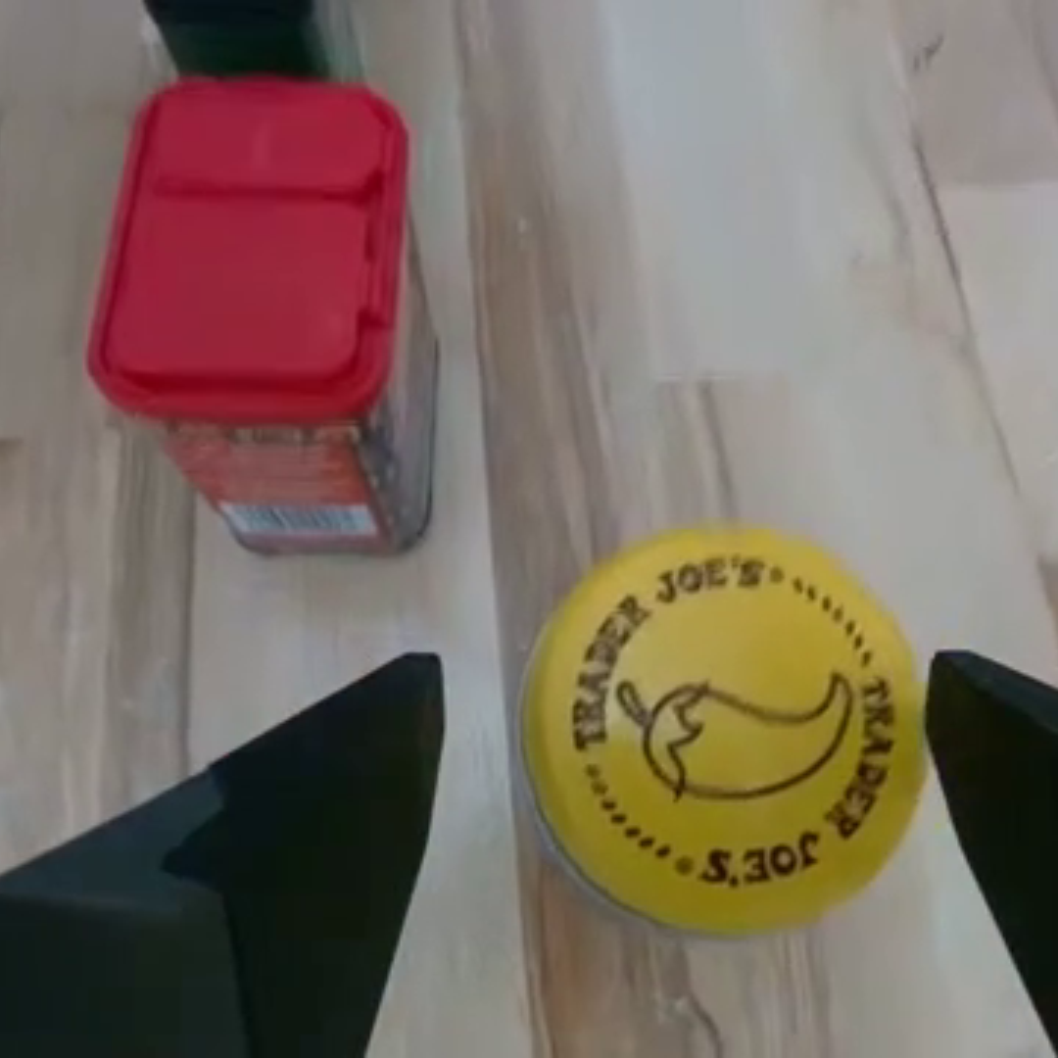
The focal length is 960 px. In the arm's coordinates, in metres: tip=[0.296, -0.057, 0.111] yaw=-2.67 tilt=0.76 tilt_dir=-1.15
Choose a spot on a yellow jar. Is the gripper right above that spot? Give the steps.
Yellow jar: at (727, 730)
Spot straight below the gripper: (697, 708)
Offset right in the image: about 0.003 m
Offset up in the image: about -0.003 m
Image right, in the arm's axes = (cos(yaw), sin(yaw)) = (cos(-2.67), sin(-2.67)) = (-0.891, -0.454)
Image up, in the arm's axes = (-sin(yaw), cos(yaw)) = (0.454, -0.891)
Move = offset right * image right + offset up * image up = 0.003 * (-0.891, -0.454) + (-0.003) * (0.454, -0.891) = (-0.004, 0.001) m
New position = tip + move = (0.296, -0.057) + (-0.004, 0.001) = (0.292, -0.056) m
Length of the move = sqrt((-0.004)^2 + 0.001^2) = 0.004 m
Lined up (within 0.02 m)? 0.004 < 0.02, so yes
